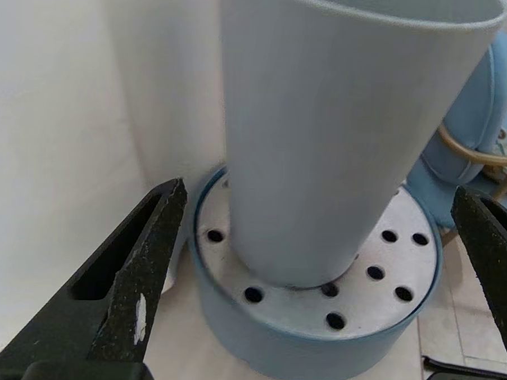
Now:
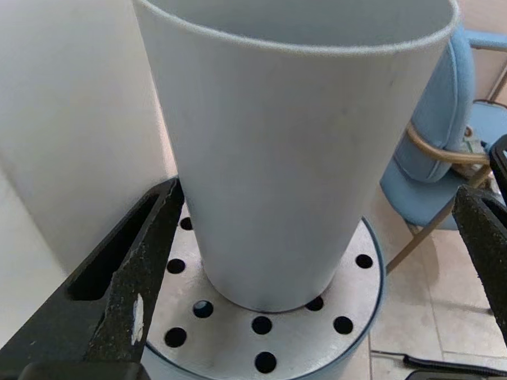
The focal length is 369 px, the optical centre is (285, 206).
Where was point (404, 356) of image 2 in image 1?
[425, 358]
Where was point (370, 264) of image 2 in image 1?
[425, 243]
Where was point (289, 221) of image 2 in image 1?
[381, 180]
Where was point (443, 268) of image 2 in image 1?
[467, 273]
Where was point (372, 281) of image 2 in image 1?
[428, 256]
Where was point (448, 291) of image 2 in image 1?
[471, 296]
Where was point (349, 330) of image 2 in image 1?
[408, 299]
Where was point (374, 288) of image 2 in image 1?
[431, 262]
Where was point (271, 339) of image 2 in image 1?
[339, 300]
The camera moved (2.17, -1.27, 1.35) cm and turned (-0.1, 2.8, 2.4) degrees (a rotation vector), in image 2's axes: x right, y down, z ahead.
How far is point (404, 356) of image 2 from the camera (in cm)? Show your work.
Same point in image 1: (425, 358)
Lens distortion: small
Without the rotation = (425, 358) rotated by (0.1, -2.8, -2.4) degrees = (411, 349)
Shift in x = 411 - 404 = 7 px, too small to triangulate
Estimated depth ≈ 95.2 cm
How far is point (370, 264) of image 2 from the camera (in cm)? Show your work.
Same point in image 1: (425, 243)
Lens distortion: small
Without the rotation = (425, 243) rotated by (0.1, -2.8, -2.4) degrees = (406, 236)
Shift in x = 406 - 370 = 36 px
Pixels from centre = 406 - 285 = 121 px
Depth = (focal length × move right - pixels from centre × move ahead) / shift = (369 × 2.17 - 121 × 1.35) / 36 = (800.73 - 163.35) / 36 = 637.38 / 36 = 17.7 cm
